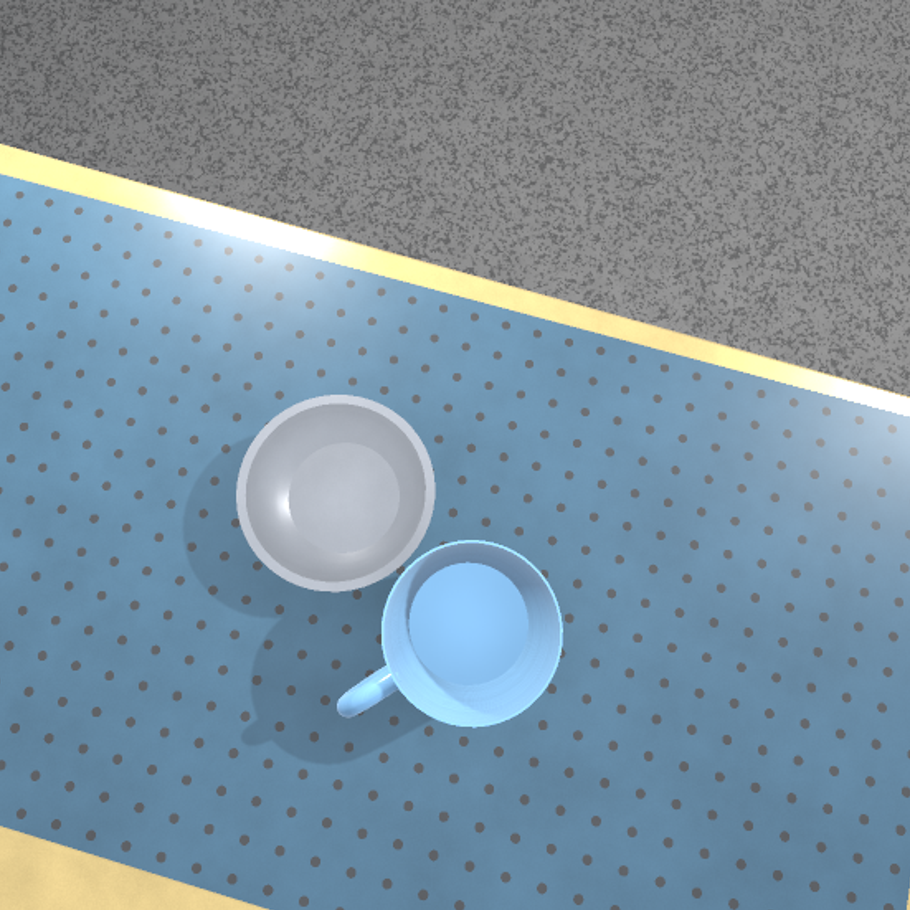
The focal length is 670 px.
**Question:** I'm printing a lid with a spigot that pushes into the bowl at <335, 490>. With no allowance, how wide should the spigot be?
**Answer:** 9.0 cm

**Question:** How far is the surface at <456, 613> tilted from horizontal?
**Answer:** 0°

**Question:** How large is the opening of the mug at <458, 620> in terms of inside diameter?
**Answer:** 7.7 cm

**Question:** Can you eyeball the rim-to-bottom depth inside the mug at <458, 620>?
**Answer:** 6.1 cm

